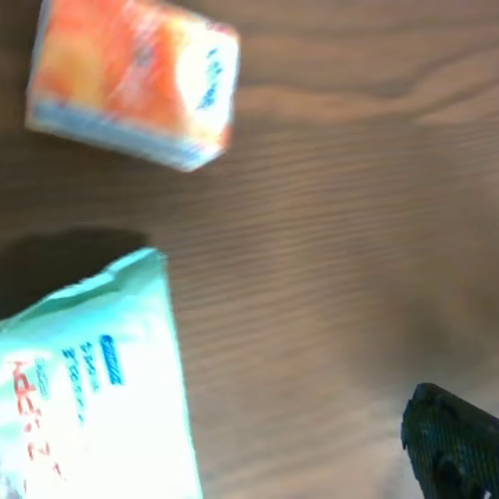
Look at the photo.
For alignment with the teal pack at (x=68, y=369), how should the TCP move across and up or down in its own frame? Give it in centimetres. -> left 3.5 cm; down 2.1 cm
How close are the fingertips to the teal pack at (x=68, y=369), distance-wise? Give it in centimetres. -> 5.4 cm
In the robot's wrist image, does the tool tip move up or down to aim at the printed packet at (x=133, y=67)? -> up
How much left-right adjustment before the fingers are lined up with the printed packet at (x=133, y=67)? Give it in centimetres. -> left 1.7 cm
